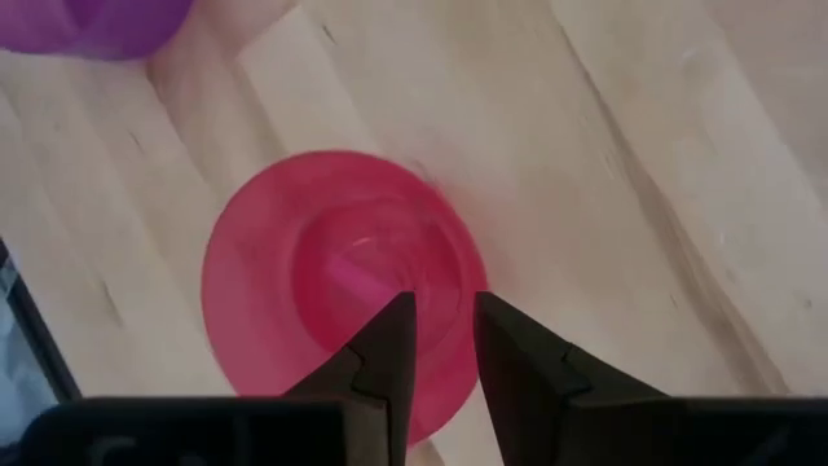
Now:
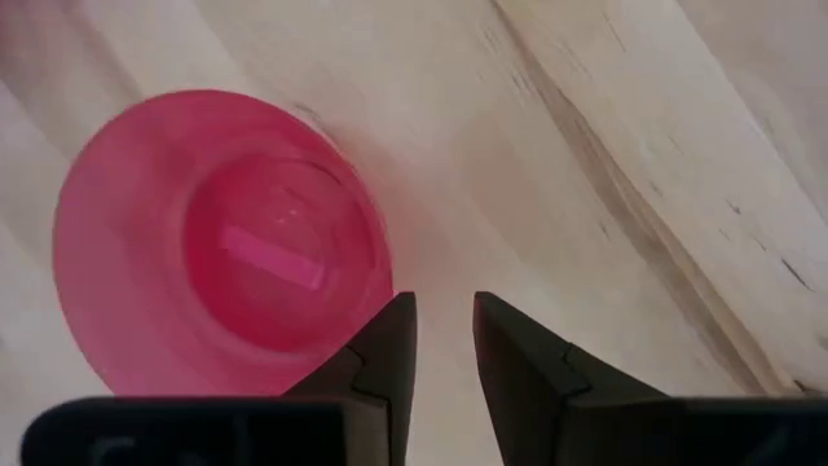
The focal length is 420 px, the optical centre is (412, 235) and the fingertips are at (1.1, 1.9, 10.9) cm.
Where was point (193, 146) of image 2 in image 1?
[314, 194]
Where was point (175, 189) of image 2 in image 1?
[292, 226]
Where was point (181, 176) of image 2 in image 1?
[300, 217]
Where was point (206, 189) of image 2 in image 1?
[316, 227]
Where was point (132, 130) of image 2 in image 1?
[270, 181]
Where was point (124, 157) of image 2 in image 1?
[261, 202]
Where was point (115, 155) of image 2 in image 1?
[254, 201]
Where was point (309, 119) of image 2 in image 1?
[418, 170]
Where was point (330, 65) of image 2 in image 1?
[444, 128]
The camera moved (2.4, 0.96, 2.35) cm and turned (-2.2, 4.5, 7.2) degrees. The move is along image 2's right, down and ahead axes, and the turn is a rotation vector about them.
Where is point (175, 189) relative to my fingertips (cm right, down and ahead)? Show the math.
In image 1: (292, 226)
Lens distortion: small
Corrected for the turn = (292, 226) rotated by (2.2, -4.5, -7.2) degrees = (254, 227)
Shift in x = 254 - 175 = 79 px
Pixels from centre = 254 - 412 = -158 px
Depth = (focal length * move right - pixels from centre * move ahead) / shift = (420 * 2.4 - (-158) * 2.35) / 79 = (1008 - (-371.3)) / 79 = 1379.3 / 79 = 17.5 cm
Right of the camera = (x - centre x) * depth / focal length = (175 - 412) * 17.5 / 420 = -9.9 cm
Down from the camera = (y - centre y) * depth / focal length = (189 - 235) * 17.5 / 420 = -1.9 cm
Offset = (right, down, depth) - fingertips = (-9.9, -1.9, 17.5) - (1.1, 1.9, 10.9) = (-11.0, -3.8, 6.6) cm
Is that point where the fingertips would close? no
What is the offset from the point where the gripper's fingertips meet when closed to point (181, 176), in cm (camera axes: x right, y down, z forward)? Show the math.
In image 1: (300, 217)
Lens distortion: small
Corrected for the turn = (300, 217) rotated by (2.2, -4.5, -7.2) degrees = (261, 217)
Shift in x = 261 - 181 = 80 px
Pixels from centre = 261 - 412 = -151 px
Depth = (focal length * move right - pixels from centre * move ahead) / shift = (420 * 2.4 - (-151) * 2.35) / 80 = (1008 - (-354.85)) / 80 = 1362.85 / 80 = 17.0 cm
Right of the camera = (x - centre x) * depth / focal length = (181 - 412) * 17.0 / 420 = -9.3 cm
Down from the camera = (y - centre y) * depth / focal length = (176 - 235) * 17.0 / 420 = -2.4 cm
Offset = (right, down, depth) - fingertips = (-9.3, -2.4, 17.0) - (1.1, 1.9, 10.9) = (-10.4, -4.3, 6.1) cm
Is that point where the fingertips would close? no
